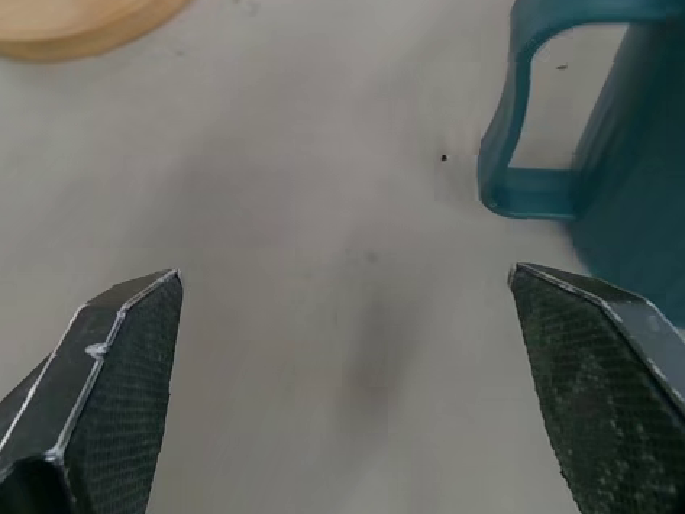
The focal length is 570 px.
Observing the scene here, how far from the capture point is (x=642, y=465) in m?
0.069

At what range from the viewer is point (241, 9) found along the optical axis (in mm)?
241

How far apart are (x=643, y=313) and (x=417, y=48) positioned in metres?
0.168

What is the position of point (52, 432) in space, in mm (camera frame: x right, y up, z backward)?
(-30, -18, -57)

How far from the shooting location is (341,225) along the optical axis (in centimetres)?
18.3

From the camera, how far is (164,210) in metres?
0.191

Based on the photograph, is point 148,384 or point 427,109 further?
point 427,109

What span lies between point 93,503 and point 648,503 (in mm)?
62

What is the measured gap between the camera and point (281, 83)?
217mm

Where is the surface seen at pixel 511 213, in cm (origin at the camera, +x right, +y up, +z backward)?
(5.0, 1.3, -17.4)

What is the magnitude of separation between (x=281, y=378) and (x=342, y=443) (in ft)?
0.078

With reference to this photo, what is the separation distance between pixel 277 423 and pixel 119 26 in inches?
7.20

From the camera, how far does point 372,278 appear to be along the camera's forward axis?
17.3cm

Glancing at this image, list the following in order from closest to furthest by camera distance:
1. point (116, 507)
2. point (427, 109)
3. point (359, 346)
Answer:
point (116, 507), point (359, 346), point (427, 109)

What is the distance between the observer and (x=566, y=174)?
6.99 inches

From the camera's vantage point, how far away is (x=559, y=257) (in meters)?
0.171

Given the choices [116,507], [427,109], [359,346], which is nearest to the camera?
[116,507]

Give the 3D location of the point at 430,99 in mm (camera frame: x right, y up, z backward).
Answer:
(31, 57, -205)

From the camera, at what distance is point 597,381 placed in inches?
3.05

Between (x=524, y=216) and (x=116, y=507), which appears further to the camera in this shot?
(x=524, y=216)

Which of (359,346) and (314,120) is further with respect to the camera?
(314,120)

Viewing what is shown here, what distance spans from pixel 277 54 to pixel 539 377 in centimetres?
17.5

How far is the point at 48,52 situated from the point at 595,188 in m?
0.222
